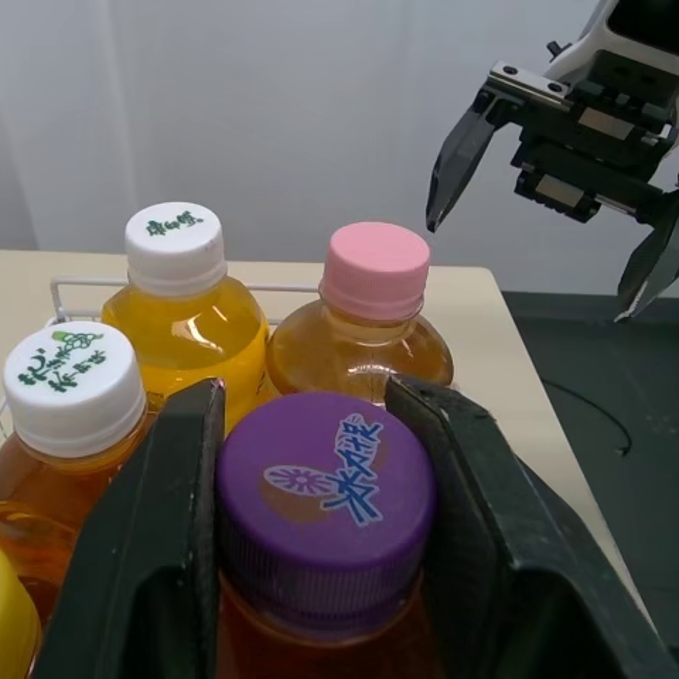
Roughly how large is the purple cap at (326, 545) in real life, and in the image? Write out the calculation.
Actual size ≈ 3.5 cm
Edge pixels: (326, 393), (326, 637)
Size in the image = 637 - 393 = 244 px
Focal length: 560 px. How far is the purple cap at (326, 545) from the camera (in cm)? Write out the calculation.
Depth = focal length × actual size / size in the image = 560 × 3.5 / 244 = 8.0 cm
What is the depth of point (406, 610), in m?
0.075
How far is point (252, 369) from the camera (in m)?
0.173
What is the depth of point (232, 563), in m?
0.074
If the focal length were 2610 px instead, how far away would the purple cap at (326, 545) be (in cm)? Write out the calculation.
Depth = focal length × actual size / size in the image = 2610 × 3.5 / 244 = 37.4 cm
